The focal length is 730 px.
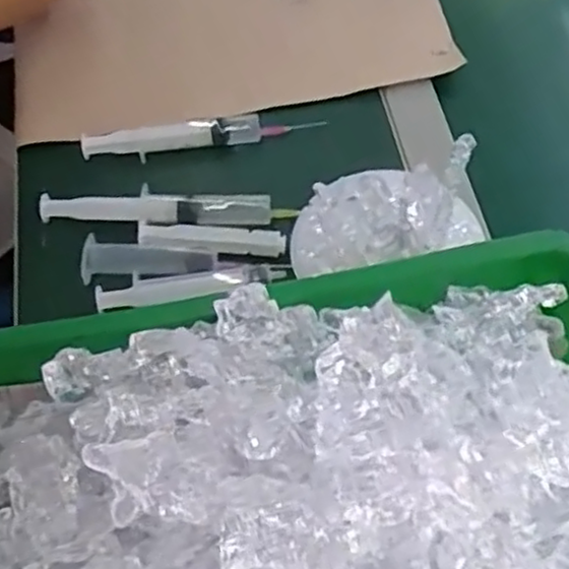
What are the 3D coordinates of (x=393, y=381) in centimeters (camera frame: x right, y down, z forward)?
(5.2, 4.6, 35.6)

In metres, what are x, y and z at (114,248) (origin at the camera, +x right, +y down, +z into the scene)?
(-0.121, -0.026, 0.515)

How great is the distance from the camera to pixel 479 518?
1.083 feet

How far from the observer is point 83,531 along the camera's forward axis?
0.362 metres

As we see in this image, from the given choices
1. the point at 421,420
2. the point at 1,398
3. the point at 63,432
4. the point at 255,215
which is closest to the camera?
the point at 421,420

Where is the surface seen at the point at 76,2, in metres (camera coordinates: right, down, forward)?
(-0.194, -0.264, 0.670)

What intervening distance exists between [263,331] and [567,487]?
0.524 ft

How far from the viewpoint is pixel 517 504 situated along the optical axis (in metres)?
0.332

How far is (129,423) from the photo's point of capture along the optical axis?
35.8cm

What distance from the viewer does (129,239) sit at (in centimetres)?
52.8

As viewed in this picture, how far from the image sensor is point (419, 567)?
1.057 feet

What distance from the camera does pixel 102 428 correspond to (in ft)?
1.159

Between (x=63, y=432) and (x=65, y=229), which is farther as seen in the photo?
(x=65, y=229)

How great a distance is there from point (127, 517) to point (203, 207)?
0.245 metres

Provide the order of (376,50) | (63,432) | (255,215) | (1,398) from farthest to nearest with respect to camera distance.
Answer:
(376,50) > (255,215) > (1,398) > (63,432)

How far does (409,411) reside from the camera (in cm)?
35.3

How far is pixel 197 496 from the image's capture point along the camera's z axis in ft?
1.106

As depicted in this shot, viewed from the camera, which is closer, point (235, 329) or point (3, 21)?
point (235, 329)

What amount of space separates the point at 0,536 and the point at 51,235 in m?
0.244

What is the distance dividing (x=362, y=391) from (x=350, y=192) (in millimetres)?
210

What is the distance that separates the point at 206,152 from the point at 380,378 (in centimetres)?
29.0

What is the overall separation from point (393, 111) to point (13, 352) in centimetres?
36.1

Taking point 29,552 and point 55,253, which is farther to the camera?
point 55,253
